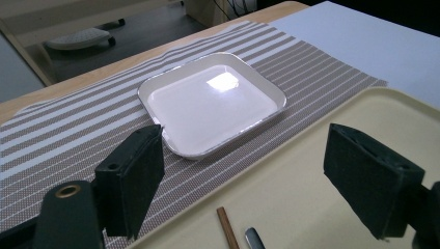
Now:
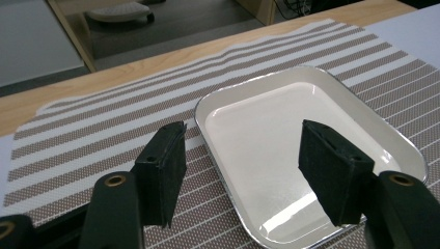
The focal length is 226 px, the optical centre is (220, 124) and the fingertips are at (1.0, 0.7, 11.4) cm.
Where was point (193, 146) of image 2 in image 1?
[137, 116]
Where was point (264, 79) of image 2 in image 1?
[188, 65]
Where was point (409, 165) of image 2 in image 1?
[280, 102]
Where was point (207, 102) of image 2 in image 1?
[146, 86]
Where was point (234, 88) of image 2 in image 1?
[166, 74]
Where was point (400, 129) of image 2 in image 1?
[280, 85]
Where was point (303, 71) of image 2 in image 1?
[216, 56]
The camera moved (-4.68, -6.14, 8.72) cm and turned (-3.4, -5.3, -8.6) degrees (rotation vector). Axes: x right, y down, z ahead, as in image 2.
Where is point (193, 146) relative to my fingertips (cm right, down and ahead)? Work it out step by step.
Same point in image 1: (137, 116)
Lens distortion: small
Without the rotation = (137, 116) rotated by (3.4, 5.3, 8.6) degrees = (163, 92)
Disparity in y = 92 − 146 = -54 px
Pixels from centre = 92 − 124 = -32 px
Depth = (focal length × move down − pixels from centre × move ahead) / disparity = (226 × (-6.14) − (-32) × 8.72) / (-54) = (-1387.64 − (-279.04)) / (-54) = -1108.6 / (-54) = 20.5 cm
Right of the camera = (x − centre x) × depth / focal length = (193 − 220) × 20.5 / 226 = -2.4 cm
Down from the camera = (y − centre y) × depth / focal length = (146 − 124) × 20.5 / 226 = 2.0 cm
From the fingertips = (right, down, depth) − fingertips = (-2.4, 2.0, 20.5) − (1.0, 0.7, 11.4) = (-3.4, 1.3, 9.1) cm
If I closed now, would that point be between the fingertips? no
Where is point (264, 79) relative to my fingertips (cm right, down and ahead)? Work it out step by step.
Same point in image 1: (188, 65)
Lens distortion: small
Without the rotation = (188, 65) rotated by (3.4, 5.3, 8.6) degrees = (219, 48)
Disparity in x = 219 − 264 = -45 px
Pixels from centre = 219 − 220 = -1 px
Depth = (focal length × move right − pixels from centre × move ahead) / disparity = (226 × (-4.68) − (-1) × 8.72) / (-45) = (-1057.68 − (-8.72)) / (-45) = -1048.96 / (-45) = 23.3 cm
Right of the camera = (x − centre x) × depth / focal length = (264 − 220) × 23.3 / 226 = 4.5 cm
Down from the camera = (y − centre y) × depth / focal length = (79 − 124) × 23.3 / 226 = -4.6 cm
From the fingertips = (right, down, depth) − fingertips = (4.5, -4.6, 23.3) − (1.0, 0.7, 11.4) = (3.5, -5.3, 11.9) cm
If I closed now, would that point be between the fingertips? no
